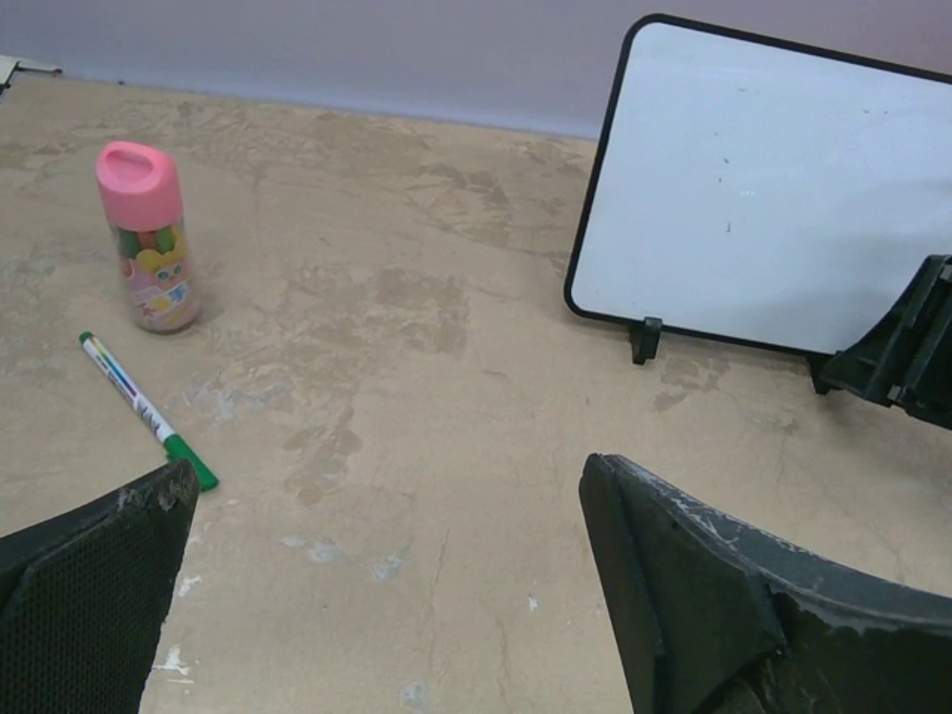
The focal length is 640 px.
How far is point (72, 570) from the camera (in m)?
0.091
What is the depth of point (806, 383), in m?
0.516
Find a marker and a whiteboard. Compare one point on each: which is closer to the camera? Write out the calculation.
Marker: pixel (98, 356), depth: about 40.5 cm
Whiteboard: pixel (803, 164), depth: about 45.0 cm
Compare the depths: 40.5 < 45.0
Closer to the camera: marker
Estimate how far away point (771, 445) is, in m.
0.470
